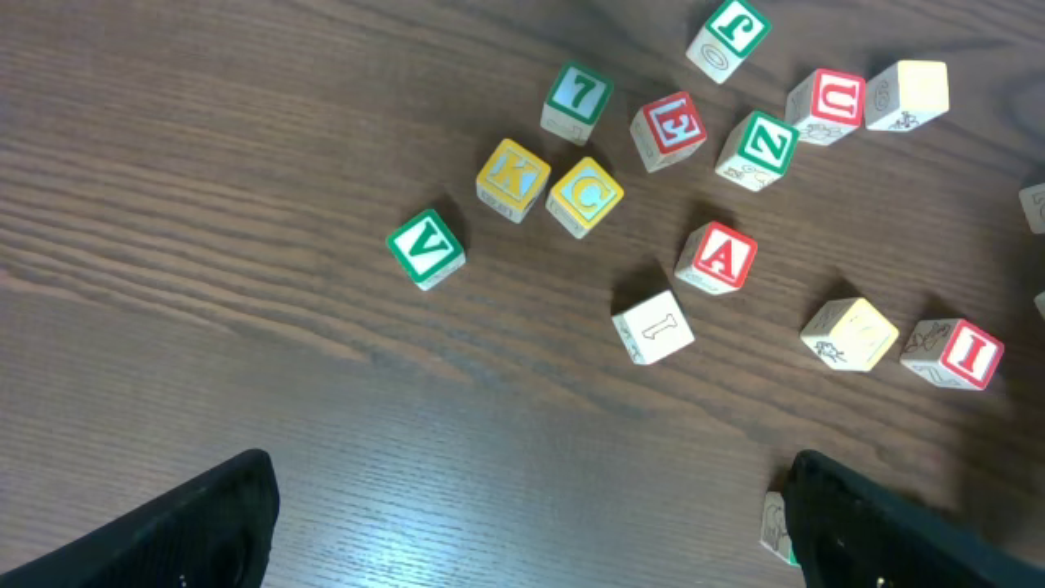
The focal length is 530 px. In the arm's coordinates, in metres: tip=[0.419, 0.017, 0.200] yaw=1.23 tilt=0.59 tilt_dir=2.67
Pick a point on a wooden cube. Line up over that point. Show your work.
Wooden cube: pixel (851, 335)
Going straight down, the gripper lands at: (493, 403)
Offset right in the image ≈ 0.193 m
Offset up in the image ≈ 0.038 m
Image right, in the arm's axes = (cos(yaw), sin(yaw)) = (cos(1.23), sin(1.23)) = (0.334, 0.942)
Image up, in the arm's axes = (-sin(yaw), cos(yaw)) = (-0.942, 0.334)
Move = offset right × image right + offset up × image up = 0.193 × (0.334, 0.942) + 0.038 × (-0.942, 0.334) = (0.029, 0.194) m
Target = tip + move = (0.419, 0.017) + (0.029, 0.194) = (0.448, 0.211) m
Distance to move = √(0.029² + 0.194²) = 0.196 m
Lined up before moving (within 0.02 m)? 0.196 ≥ 0.02, so no
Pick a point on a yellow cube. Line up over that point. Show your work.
Yellow cube: pixel (585, 195)
Going straight down, the gripper lands at: (493, 403)
Offset right in the image ≈ 0.047 m
Offset up in the image ≈ 0.111 m
Image right, in the arm's axes = (cos(yaw), sin(yaw)) = (cos(1.23), sin(1.23)) = (0.334, 0.942)
Image up, in the arm's axes = (-sin(yaw), cos(yaw)) = (-0.942, 0.334)
Move = offset right × image right + offset up × image up = 0.047 × (0.334, 0.942) + 0.111 × (-0.942, 0.334) = (-0.089, 0.081) m
Target = tip + move = (0.419, 0.017) + (-0.089, 0.081) = (0.330, 0.098) m
Distance to move = √((-0.089)² + 0.081²) = 0.120 m
Lined up before moving (within 0.02 m)? 0.120 ≥ 0.02, so no
